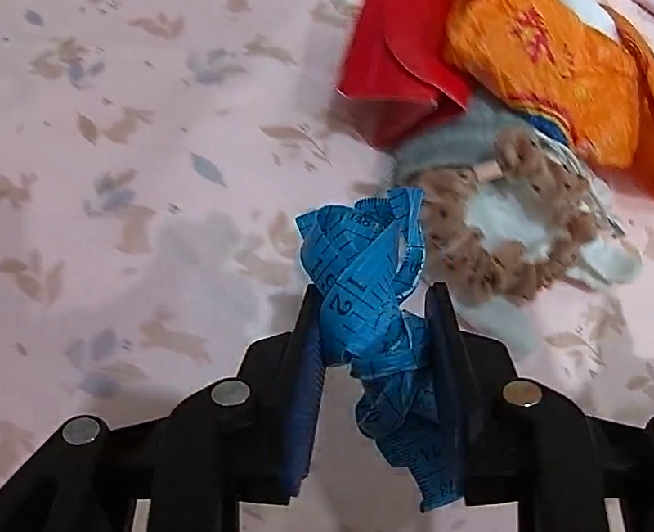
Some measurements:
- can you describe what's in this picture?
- a black two-fingered gripper is holding a bunched-up blue measuring tape over a pale pink patterned cloth, with a red item, an orange wrapper and a brown scrunchie at the upper right.
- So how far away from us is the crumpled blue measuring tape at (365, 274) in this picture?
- 11 centimetres.
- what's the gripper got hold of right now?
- a bunched-up blue measuring tape
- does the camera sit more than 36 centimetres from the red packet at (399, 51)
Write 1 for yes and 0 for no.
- 0
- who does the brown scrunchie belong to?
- i can't tell who owns it from the photo.
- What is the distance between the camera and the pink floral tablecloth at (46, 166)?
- 20 centimetres.
